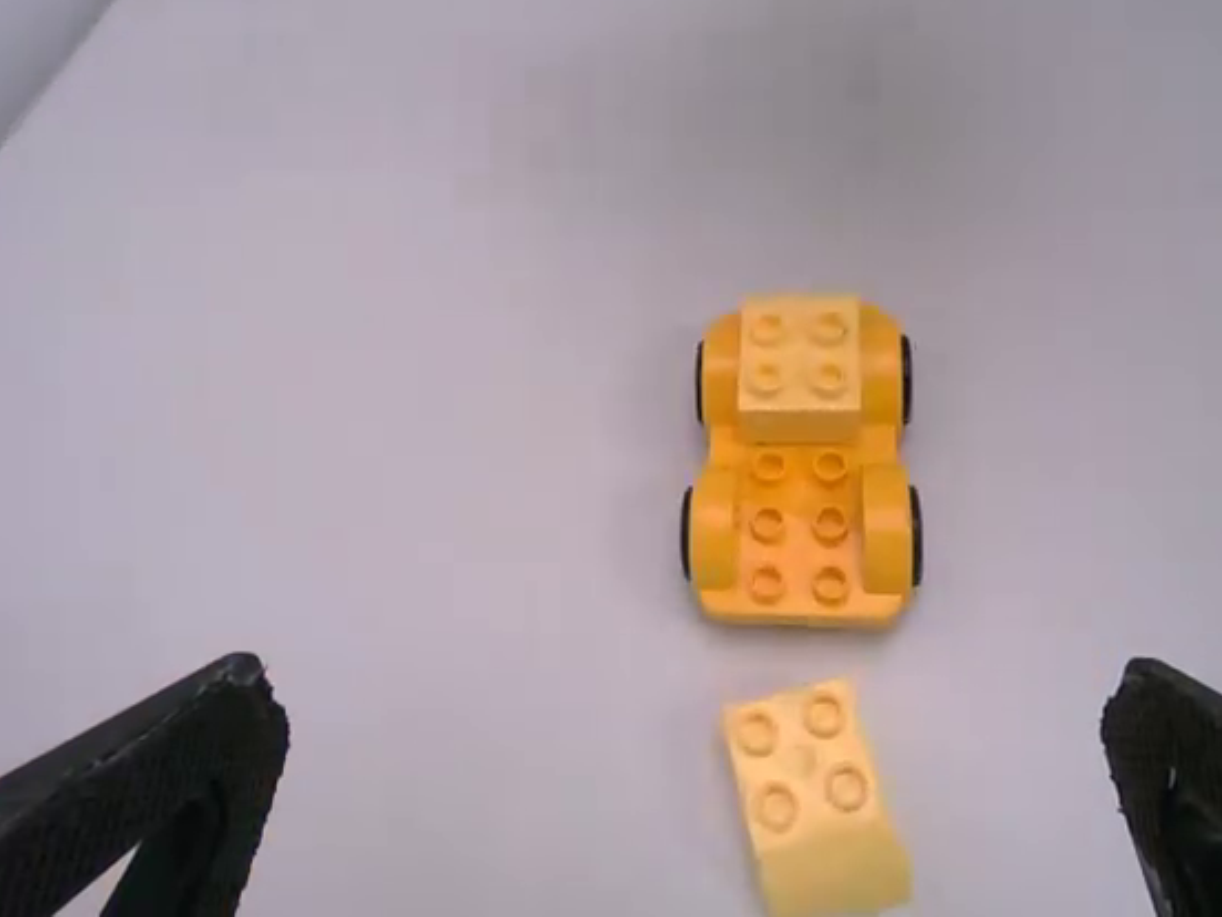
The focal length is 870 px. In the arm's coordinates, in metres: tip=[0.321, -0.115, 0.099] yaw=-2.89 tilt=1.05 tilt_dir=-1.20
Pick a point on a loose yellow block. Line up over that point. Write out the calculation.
Loose yellow block: at (817, 796)
Going straight down, the gripper lands at: (805, 832)
Gap right in the image ~ 0.003 m
Gap up in the image ~ 0.007 m
Image right, in the arm's axes = (cos(yaw), sin(yaw)) = (cos(-2.89), sin(-2.89)) = (-0.969, -0.249)
Image up, in the arm's axes = (-sin(yaw), cos(yaw)) = (0.249, -0.969)
Move = gap right * image right + gap up * image up = 0.003 * (-0.969, -0.249) + 0.007 * (0.249, -0.969) = (-0.001, -0.008) m
New position = tip + move = (0.321, -0.115) + (-0.001, -0.008) = (0.320, -0.123) m
Distance to move = sqrt((-0.001)**2 + (-0.008)**2) = 0.008 m
Already lined up (within 0.02 m)? 0.008 < 0.02, so yes
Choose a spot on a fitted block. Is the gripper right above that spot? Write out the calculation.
Fitted block: at (800, 368)
Going straight down, the gripper lands at: (805, 832)
Gap right in the image ~ 0.010 m
Gap up in the image ~ 0.107 m
Image right, in the arm's axes = (cos(yaw), sin(yaw)) = (cos(-2.89), sin(-2.89)) = (-0.969, -0.249)
Image up, in the arm's axes = (-sin(yaw), cos(yaw)) = (0.249, -0.969)
Move = gap right * image right + gap up * image up = 0.010 * (-0.969, -0.249) + 0.107 * (0.249, -0.969) = (0.017, -0.106) m
New position = tip + move = (0.321, -0.115) + (0.017, -0.106) = (0.338, -0.221) m
Distance to move = sqrt(0.017**2 + (-0.106)**2) = 0.107 m
Lined up (within 0.02 m)? 0.107 >= 0.02, so no
